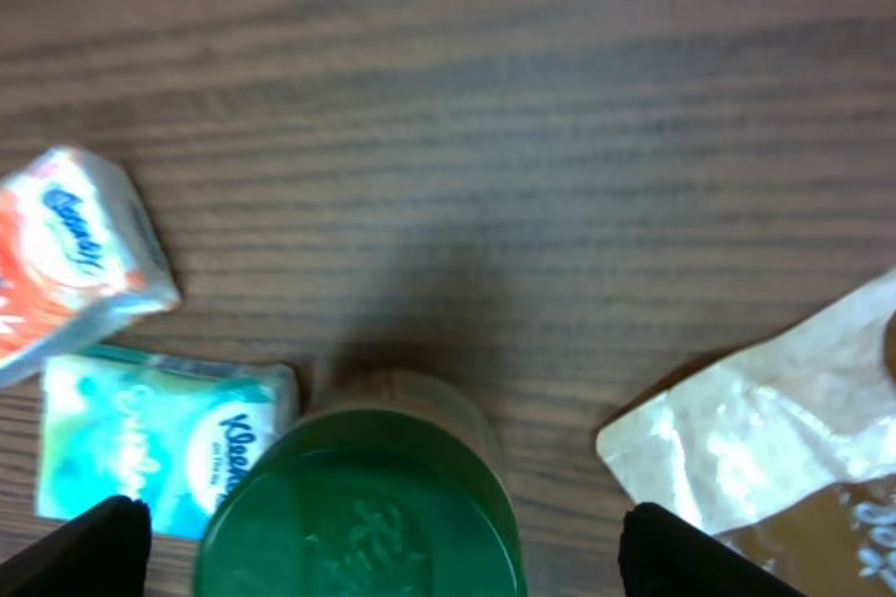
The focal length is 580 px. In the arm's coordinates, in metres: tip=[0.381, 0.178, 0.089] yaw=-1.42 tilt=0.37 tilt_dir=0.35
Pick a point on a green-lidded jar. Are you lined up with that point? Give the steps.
Green-lidded jar: at (360, 549)
Where the gripper would land: (402, 499)
Error right in the image ≈ -0.009 m
Error up in the image ≈ -0.010 m
Image right, in the arm's axes = (cos(yaw), sin(yaw)) = (cos(-1.42), sin(-1.42)) = (0.150, -0.989)
Image up, in the arm's axes = (-sin(yaw), cos(yaw)) = (0.989, 0.150)
Move = error right × image right + error up × image up = -0.009 × (0.150, -0.989) + (-0.010) × (0.989, 0.150) = (-0.011, 0.007) m
Target = tip + move = (0.381, 0.178) + (-0.011, 0.007) = (0.370, 0.185) m
Length of the move = √((-0.011)² + 0.007²) = 0.013 m
Lined up (within 0.02 m)? 0.013 < 0.02, so yes
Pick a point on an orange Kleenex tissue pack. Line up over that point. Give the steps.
Orange Kleenex tissue pack: at (32, 273)
Where the gripper would land: (402, 499)
Error right in the image ≈ -0.114 m
Error up in the image ≈ 0.042 m
Image right, in the arm's axes = (cos(yaw), sin(yaw)) = (cos(-1.42), sin(-1.42)) = (0.150, -0.989)
Image up, in the arm's axes = (-sin(yaw), cos(yaw)) = (0.989, 0.150)
Move = error right × image right + error up × image up = -0.114 × (0.150, -0.989) + 0.042 × (0.989, 0.150) = (0.024, 0.119) m
Target = tip + move = (0.381, 0.178) + (0.024, 0.119) = (0.405, 0.297) m
Length of the move = √(0.024² + 0.119²) = 0.121 m
Lined up already (within 0.02 m)? 0.121 ≥ 0.02, so no
